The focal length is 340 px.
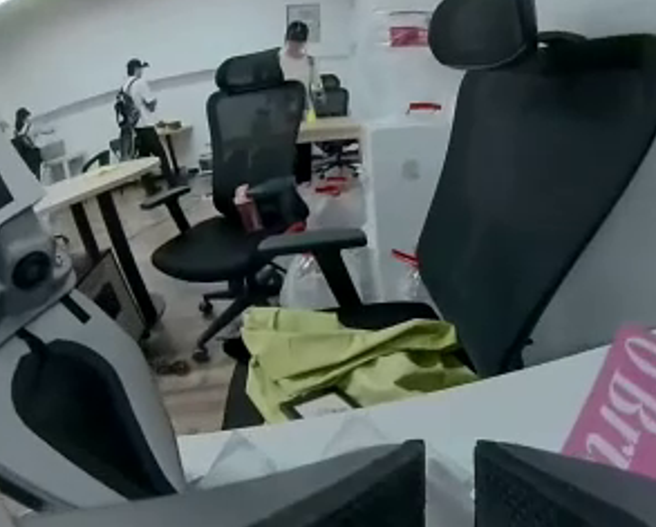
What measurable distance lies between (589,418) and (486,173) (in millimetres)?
469

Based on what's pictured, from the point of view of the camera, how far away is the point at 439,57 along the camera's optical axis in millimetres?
530

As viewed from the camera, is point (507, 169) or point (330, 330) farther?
point (330, 330)

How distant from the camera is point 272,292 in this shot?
167.0cm

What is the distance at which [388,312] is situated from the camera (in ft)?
2.73

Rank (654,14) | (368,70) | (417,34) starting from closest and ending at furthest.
(654,14)
(417,34)
(368,70)

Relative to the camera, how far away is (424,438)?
178mm

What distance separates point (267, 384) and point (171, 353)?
1175 mm

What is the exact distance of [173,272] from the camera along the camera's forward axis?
1.30 m

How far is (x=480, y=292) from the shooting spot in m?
0.52

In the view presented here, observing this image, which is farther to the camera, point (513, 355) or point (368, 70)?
point (368, 70)

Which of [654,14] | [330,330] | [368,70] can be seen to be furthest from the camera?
[368,70]

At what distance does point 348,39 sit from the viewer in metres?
4.43

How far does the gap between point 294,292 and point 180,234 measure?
0.74m

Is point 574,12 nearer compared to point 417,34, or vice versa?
point 574,12

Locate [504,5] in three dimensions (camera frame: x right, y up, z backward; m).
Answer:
(0.202, 0.347, -0.343)

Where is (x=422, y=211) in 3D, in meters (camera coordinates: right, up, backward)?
(0.293, 0.169, -1.052)

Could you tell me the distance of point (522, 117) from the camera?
412mm

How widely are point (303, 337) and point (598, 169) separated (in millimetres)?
581

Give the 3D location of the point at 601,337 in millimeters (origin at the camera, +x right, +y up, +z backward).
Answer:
(423, -119, -408)

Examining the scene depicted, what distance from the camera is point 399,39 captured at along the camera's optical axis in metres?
0.86

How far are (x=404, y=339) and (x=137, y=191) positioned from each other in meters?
4.90

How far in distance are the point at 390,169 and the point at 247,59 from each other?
3.123 ft
